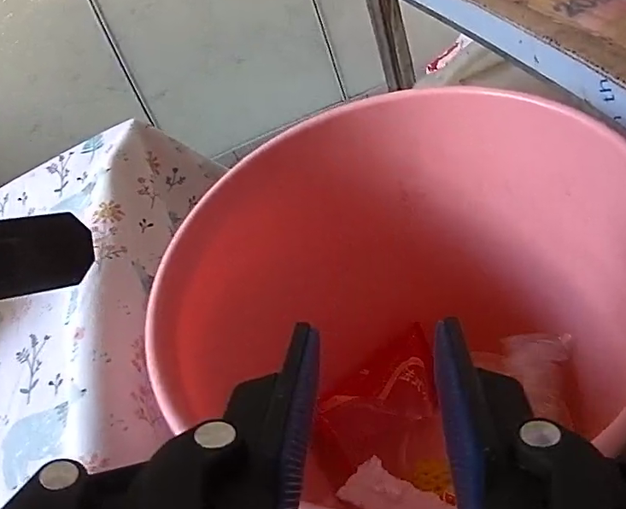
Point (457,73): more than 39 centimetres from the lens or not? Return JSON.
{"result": true}
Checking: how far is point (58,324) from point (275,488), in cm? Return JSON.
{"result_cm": 22.4}
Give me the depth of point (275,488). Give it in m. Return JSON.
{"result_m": 0.076}
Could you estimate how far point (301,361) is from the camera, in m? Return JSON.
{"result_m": 0.108}
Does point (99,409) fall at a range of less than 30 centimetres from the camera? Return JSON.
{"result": true}
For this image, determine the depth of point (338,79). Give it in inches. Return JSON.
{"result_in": 43.1}
